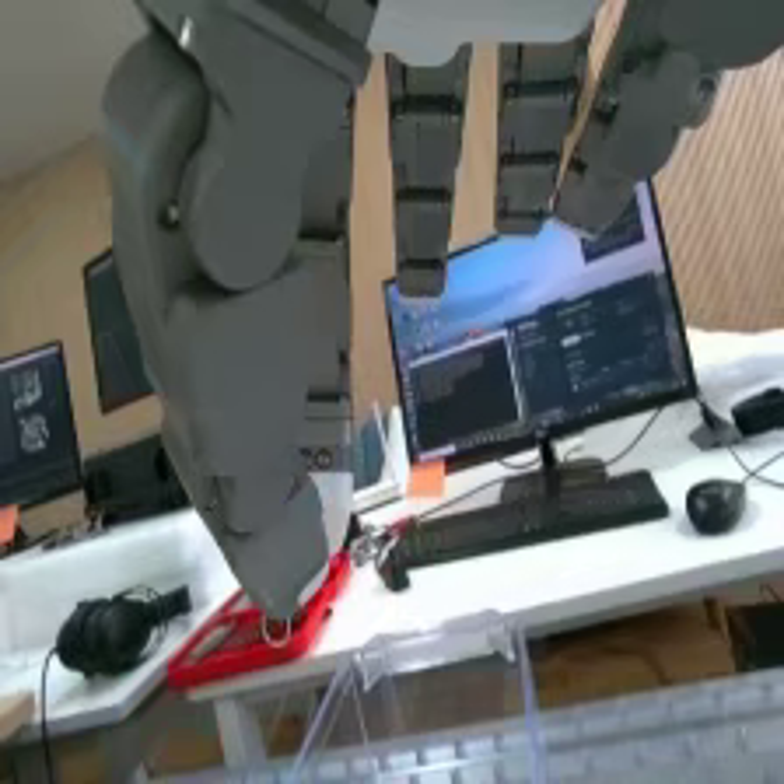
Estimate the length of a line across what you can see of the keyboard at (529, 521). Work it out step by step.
Actual span ≈ 41.8 cm
Edges: (394, 552), (657, 493)
Span in pixels = √((657 - 394)² + (552 - 493)²) = 270 px
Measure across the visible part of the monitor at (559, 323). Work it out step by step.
Actual span ≈ 53.0 cm
Edges: (396, 375), (673, 288)
Span in pixels = √((673 - 396)² + (375 - 288)²) = 290 px
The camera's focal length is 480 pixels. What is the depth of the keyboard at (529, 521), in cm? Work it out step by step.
Distance from the camera = focal length × actual span / span in pixels = 480 × 41.8 / 270 = 74.3 cm
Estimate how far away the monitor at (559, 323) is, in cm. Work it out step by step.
Distance from the camera = focal length × actual span / span in pixels = 480 × 53.0 / 290 = 87.7 cm
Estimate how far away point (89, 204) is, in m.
2.776
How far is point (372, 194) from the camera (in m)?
2.721
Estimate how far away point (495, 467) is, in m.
1.215
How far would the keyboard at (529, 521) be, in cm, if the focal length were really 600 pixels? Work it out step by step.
Distance from the camera = focal length × actual span / span in pixels = 600 × 41.8 / 270 = 92.9 cm
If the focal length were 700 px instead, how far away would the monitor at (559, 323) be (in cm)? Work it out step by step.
Distance from the camera = focal length × actual span / span in pixels = 700 × 53.0 / 290 = 127.9 cm
